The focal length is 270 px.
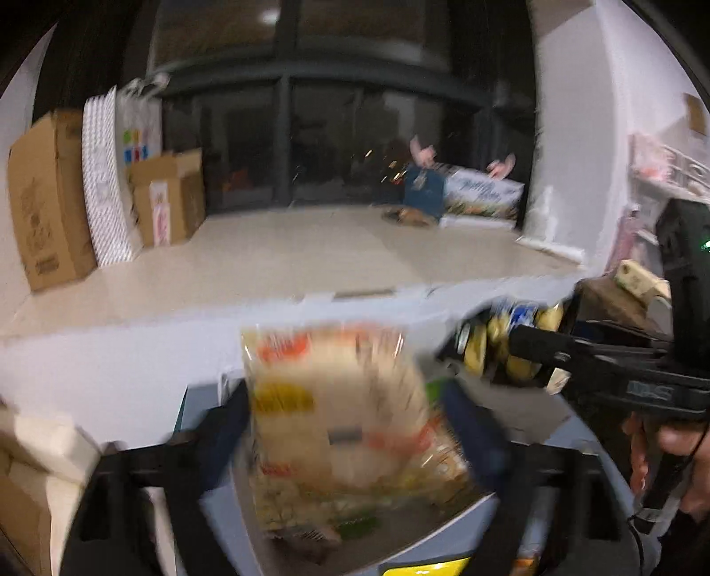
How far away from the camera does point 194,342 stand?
1.063ft

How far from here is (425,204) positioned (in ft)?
2.380

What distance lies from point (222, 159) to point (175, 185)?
269 millimetres

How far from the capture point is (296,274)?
1.313 ft

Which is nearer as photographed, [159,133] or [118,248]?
[118,248]

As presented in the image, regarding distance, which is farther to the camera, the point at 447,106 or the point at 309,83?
the point at 447,106

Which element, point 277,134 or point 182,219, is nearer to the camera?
point 182,219

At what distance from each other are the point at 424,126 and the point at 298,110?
1.378 ft

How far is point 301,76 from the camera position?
1.856 ft

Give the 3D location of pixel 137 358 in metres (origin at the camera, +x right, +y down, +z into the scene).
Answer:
(-0.314, 0.077, 0.308)

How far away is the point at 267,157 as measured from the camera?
70.2 centimetres

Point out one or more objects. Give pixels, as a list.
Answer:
- grey bin (448, 527)

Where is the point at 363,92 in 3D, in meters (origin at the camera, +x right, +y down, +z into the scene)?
(0.043, -0.668, 0.659)

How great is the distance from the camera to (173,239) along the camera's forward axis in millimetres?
525

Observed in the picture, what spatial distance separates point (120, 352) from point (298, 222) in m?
0.500

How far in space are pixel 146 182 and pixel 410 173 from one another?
0.734 meters

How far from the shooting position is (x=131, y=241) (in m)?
0.451

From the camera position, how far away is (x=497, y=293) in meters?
0.431
